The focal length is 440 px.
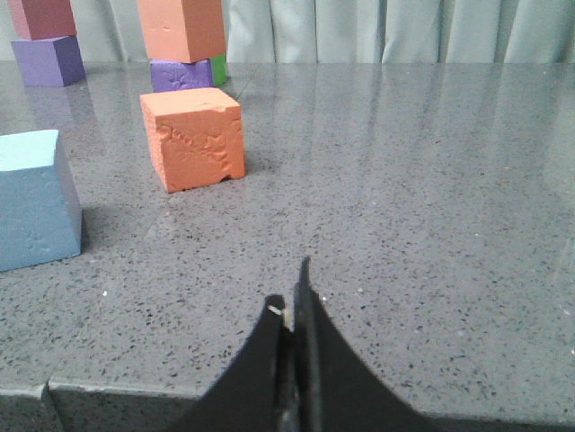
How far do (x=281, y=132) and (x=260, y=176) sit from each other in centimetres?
10.1

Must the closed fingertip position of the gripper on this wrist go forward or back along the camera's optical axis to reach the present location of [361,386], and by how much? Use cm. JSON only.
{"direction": "back", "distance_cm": 4.4}

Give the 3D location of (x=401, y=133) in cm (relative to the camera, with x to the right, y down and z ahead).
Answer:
(11.4, -7.0, 43.4)

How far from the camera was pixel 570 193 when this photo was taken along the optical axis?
321 mm

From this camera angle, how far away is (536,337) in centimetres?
20.4

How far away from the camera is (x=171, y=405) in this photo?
0.183 m

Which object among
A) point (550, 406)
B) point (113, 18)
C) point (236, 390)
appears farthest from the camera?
point (113, 18)

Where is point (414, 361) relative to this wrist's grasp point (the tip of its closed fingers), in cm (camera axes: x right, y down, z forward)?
(5.3, 3.5, 7.7)

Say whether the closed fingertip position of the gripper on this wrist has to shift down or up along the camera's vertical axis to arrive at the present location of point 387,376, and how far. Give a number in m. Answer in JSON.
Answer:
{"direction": "down", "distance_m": 0.040}

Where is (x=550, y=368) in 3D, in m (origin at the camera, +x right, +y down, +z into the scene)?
(0.112, 0.069, 0.188)

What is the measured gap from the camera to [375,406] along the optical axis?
2.63 inches

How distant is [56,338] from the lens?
208mm

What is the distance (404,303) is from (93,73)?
624mm

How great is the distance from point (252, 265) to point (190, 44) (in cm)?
27.9

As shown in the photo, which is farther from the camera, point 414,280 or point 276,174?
point 276,174

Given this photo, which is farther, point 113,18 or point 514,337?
point 113,18

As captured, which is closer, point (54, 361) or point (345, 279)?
point (54, 361)

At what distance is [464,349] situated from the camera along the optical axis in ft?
0.651

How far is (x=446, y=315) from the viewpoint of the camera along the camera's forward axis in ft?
0.710

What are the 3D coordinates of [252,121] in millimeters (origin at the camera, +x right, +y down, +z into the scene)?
(-34, -90, 474)

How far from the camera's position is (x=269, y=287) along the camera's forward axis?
9.33 inches

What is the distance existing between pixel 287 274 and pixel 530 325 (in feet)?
0.396

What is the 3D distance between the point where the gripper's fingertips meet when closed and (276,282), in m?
0.125

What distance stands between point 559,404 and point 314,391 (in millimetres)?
152

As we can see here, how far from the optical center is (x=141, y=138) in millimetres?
436

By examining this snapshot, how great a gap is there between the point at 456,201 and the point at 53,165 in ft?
0.848

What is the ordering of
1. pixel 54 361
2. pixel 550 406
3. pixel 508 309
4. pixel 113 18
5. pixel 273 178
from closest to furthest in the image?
1. pixel 550 406
2. pixel 54 361
3. pixel 508 309
4. pixel 273 178
5. pixel 113 18
